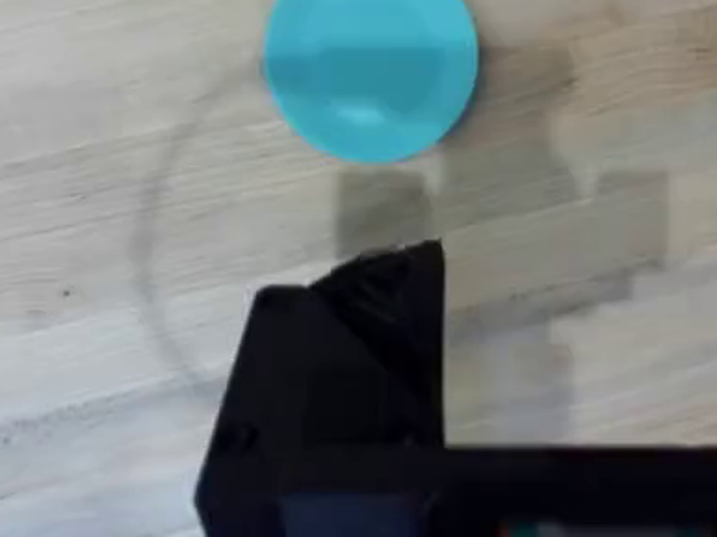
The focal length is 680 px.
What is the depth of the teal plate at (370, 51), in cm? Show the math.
True span ≈ 11.7 cm
Opposite edges: (262, 54), (478, 54)
Apparent span = 478 − 262 = 216 px
Distance from the camera = focal length × true span / apparent span = 680 × 11.7 / 216 = 36.8 cm
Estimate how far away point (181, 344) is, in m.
0.39
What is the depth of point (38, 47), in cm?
36.1
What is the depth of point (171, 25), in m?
0.36
